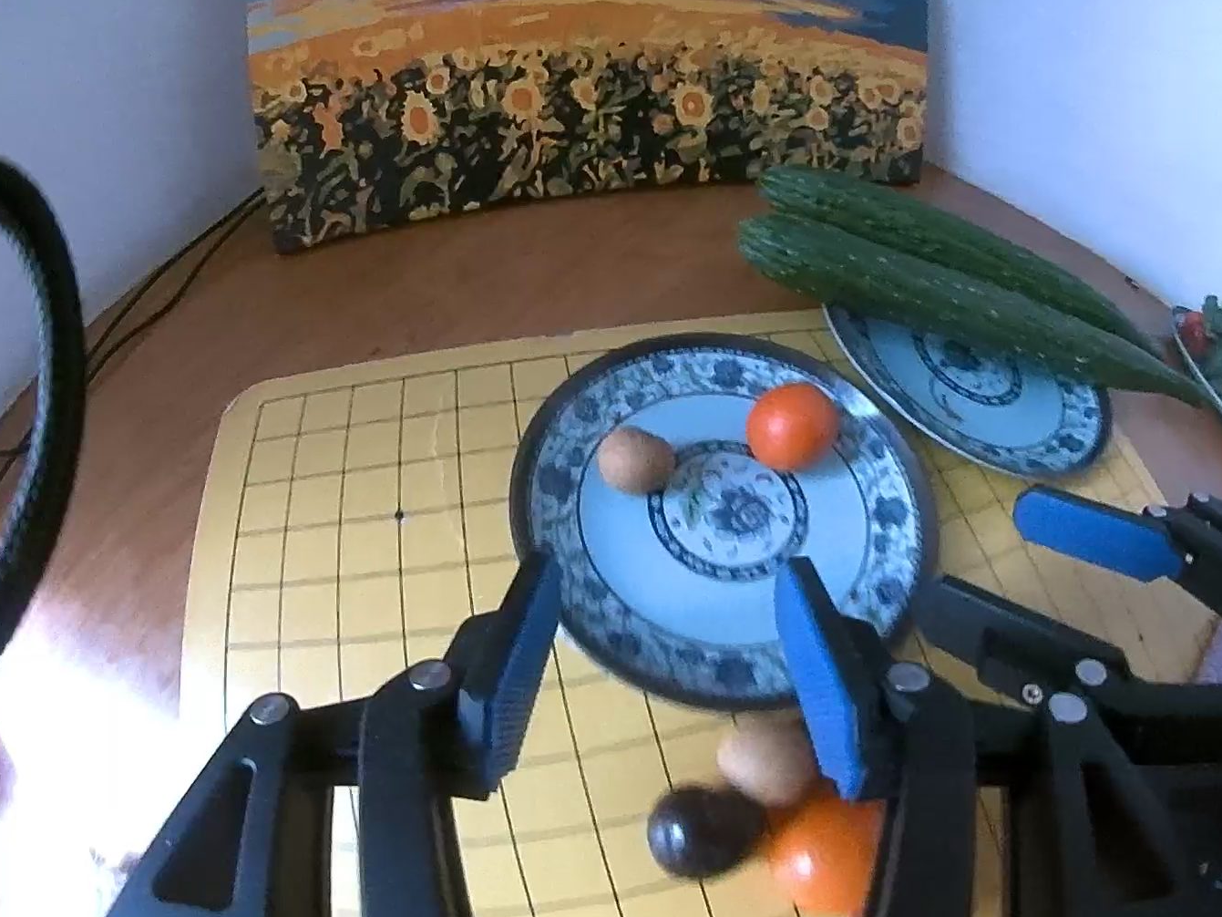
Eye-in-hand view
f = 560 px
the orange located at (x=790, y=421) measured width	3 cm
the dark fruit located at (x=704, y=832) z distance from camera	11 cm
